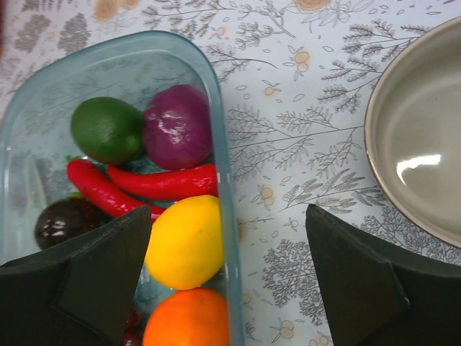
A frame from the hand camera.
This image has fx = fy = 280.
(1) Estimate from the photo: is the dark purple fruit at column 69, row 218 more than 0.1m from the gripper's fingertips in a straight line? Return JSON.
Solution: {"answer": true}
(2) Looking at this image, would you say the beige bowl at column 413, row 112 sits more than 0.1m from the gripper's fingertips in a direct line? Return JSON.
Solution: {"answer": true}
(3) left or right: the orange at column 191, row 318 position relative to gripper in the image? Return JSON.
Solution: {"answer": "left"}
